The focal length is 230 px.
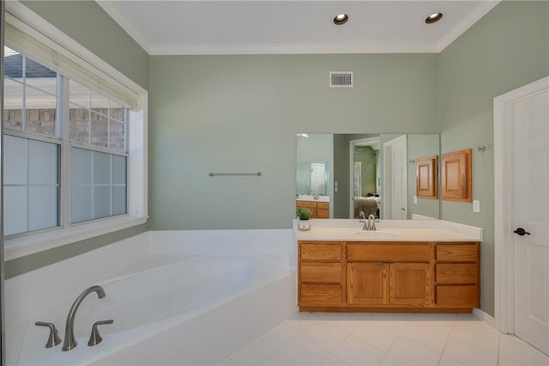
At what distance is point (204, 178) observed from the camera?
8.77 feet

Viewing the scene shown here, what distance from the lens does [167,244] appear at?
263cm

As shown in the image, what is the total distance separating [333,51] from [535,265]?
2.64 meters

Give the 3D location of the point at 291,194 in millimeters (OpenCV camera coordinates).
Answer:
(195, 135, 2682)

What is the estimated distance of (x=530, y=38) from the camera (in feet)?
5.56

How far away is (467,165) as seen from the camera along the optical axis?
2254 mm

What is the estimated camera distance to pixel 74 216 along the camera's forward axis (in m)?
1.90

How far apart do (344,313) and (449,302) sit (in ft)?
3.11

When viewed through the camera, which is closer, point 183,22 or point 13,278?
point 13,278

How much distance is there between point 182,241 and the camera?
8.68 ft

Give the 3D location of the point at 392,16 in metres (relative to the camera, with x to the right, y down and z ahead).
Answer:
(1.11, -1.56, 2.16)

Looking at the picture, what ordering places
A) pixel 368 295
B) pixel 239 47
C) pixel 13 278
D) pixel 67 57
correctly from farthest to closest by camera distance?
1. pixel 239 47
2. pixel 368 295
3. pixel 67 57
4. pixel 13 278

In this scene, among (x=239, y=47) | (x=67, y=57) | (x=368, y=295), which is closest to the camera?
(x=67, y=57)

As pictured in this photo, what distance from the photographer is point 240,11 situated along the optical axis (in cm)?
210

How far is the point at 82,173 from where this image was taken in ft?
6.48

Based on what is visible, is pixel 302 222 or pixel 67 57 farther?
pixel 302 222

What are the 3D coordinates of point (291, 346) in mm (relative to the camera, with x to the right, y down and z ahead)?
(126, 1233, 1739)

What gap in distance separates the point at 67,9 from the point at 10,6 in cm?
40

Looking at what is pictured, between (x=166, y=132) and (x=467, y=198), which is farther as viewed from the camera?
(x=166, y=132)

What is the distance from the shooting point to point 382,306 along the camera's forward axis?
2127 millimetres

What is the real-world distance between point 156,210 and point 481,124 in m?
3.40

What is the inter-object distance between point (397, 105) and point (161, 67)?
275 centimetres

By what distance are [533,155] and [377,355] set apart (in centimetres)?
190
